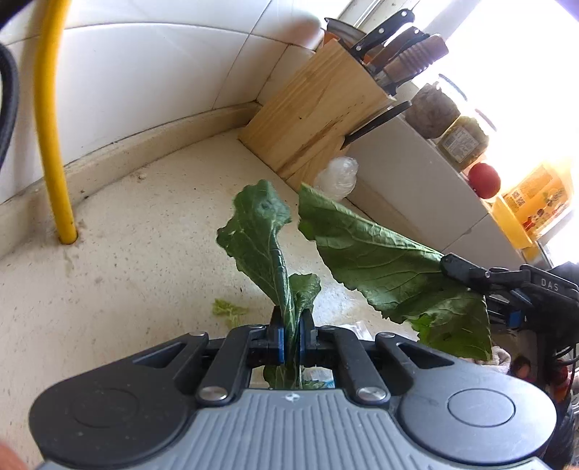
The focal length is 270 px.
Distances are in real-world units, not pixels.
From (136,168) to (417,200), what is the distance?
16.67 inches

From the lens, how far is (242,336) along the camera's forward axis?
8.9 cm

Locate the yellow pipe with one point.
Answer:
(50, 119)

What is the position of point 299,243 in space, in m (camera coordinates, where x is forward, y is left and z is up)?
(0.328, -0.009, 0.006)

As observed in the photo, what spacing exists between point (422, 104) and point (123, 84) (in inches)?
16.44

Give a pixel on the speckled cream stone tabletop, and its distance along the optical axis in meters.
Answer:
(152, 231), 0.230 meters

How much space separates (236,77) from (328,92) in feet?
0.444

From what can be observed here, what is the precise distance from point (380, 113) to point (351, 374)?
31.7cm

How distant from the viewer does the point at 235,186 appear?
0.330 m

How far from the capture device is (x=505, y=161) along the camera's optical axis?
1.334 ft

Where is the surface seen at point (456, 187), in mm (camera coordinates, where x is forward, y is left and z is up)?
(385, -275, 103)

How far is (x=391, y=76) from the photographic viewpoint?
0.250 metres

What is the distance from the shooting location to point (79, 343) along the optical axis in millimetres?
141

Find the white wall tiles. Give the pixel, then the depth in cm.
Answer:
(144,79), 18.7 cm

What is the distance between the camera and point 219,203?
298 millimetres

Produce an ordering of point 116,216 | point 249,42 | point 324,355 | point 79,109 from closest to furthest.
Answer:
point 324,355 → point 79,109 → point 116,216 → point 249,42

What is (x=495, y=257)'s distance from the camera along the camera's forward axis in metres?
0.409

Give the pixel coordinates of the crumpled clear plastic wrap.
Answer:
(336,177)

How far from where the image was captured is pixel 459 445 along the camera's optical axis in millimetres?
36

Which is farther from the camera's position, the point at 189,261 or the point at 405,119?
the point at 405,119

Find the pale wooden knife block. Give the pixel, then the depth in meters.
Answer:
(318, 119), 0.320 meters

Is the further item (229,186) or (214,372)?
(229,186)
